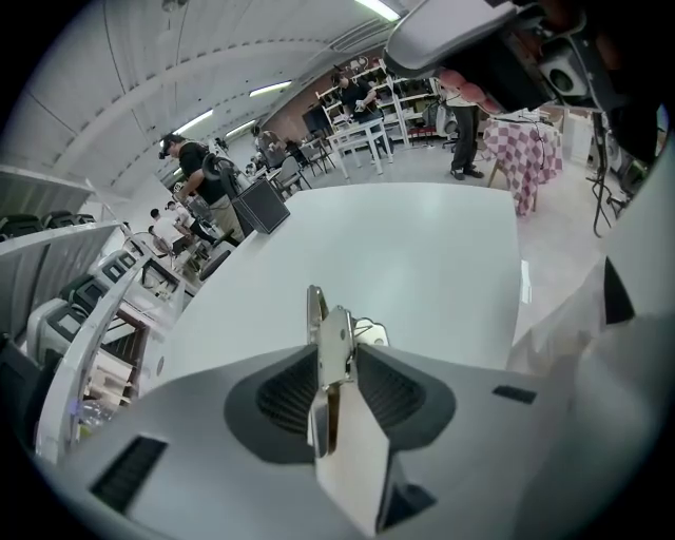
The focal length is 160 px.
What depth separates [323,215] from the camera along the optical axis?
334 mm

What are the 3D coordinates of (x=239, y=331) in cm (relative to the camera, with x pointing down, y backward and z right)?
(9.6, -21.9, -15.4)

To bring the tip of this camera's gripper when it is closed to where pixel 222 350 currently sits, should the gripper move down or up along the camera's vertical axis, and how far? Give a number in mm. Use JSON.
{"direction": "down", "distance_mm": 76}

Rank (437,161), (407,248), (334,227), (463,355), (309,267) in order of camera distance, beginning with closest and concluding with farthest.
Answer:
1. (463,355)
2. (407,248)
3. (309,267)
4. (334,227)
5. (437,161)

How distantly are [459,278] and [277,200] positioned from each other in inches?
16.39

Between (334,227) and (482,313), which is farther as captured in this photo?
(334,227)

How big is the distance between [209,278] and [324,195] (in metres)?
0.421

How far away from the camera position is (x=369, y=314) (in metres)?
0.160

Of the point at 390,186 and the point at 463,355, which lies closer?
the point at 463,355

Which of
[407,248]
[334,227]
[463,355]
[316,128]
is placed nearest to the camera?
[463,355]

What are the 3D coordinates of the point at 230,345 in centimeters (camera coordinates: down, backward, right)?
(11.7, -20.9, -16.8)

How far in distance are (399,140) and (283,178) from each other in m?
3.026

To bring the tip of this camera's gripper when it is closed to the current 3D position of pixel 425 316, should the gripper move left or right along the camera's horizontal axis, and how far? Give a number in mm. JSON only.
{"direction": "right", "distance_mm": 74}

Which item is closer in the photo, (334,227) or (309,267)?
(309,267)

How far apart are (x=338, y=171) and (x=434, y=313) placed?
143.44 inches

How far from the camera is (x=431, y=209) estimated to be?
217 mm

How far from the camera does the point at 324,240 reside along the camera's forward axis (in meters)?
0.274

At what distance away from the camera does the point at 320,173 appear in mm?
3486

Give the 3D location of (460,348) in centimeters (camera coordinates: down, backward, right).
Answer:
(6.5, -10.6, 10.2)

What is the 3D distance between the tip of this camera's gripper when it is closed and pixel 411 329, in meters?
0.065

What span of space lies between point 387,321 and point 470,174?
7.934 ft

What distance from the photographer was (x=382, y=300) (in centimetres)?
16.5

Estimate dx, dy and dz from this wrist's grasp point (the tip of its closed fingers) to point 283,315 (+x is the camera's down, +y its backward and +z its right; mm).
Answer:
(8, -96, -82)

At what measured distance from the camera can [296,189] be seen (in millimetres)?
3110

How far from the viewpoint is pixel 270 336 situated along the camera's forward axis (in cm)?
19.2

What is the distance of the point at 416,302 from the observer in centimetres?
14.8

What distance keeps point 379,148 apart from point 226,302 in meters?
4.042
